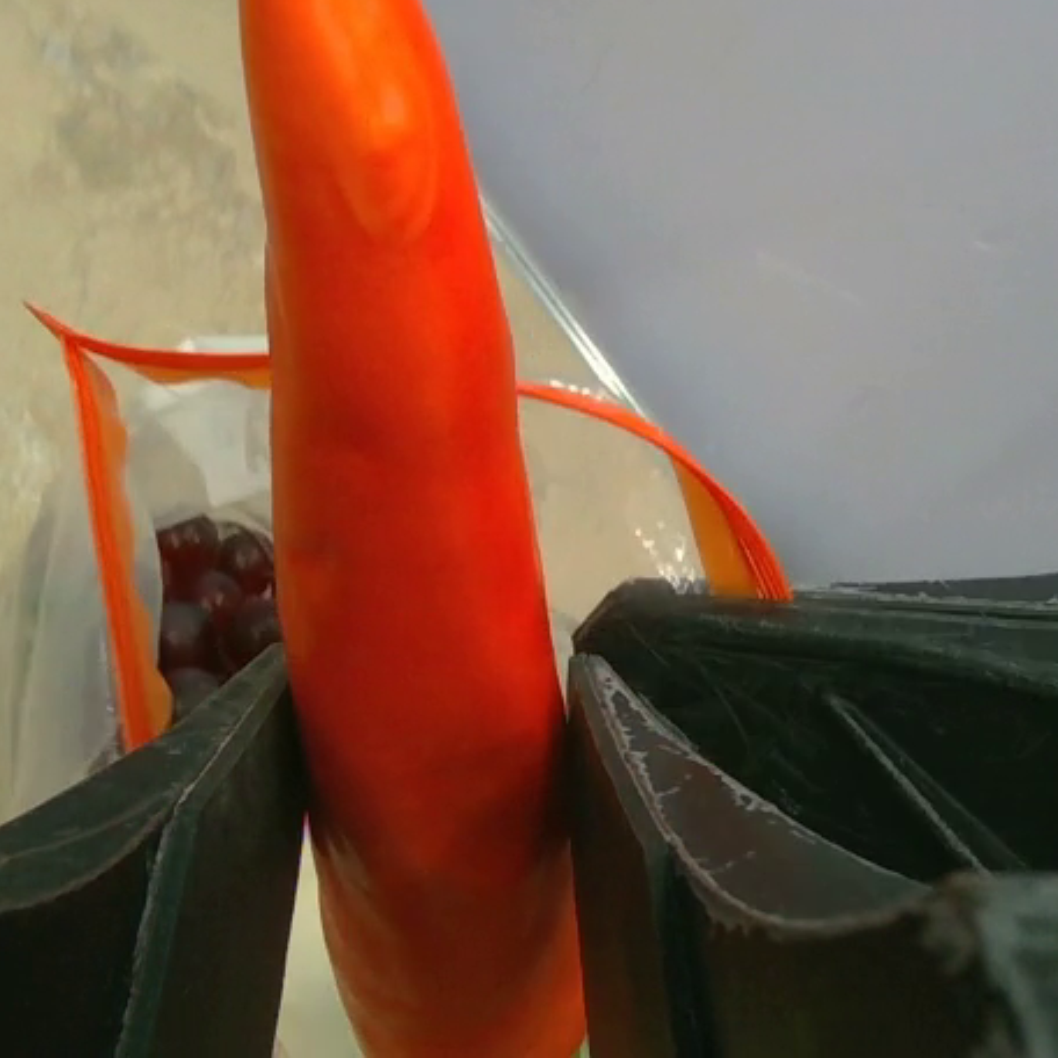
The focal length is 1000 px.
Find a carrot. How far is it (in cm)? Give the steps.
Position in the image: (414, 588)
Edges: (275, 518), (528, 483)
Apparent size = √((528 − 275)² + (518 − 483)²) = 255 px
Actual size ≈ 2.7 cm
Distance = focal length × actual size ÷ apparent size = 1000 × 2.7 ÷ 255 = 10.6 cm
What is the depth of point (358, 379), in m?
0.091
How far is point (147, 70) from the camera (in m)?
0.438
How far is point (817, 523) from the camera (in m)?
0.571
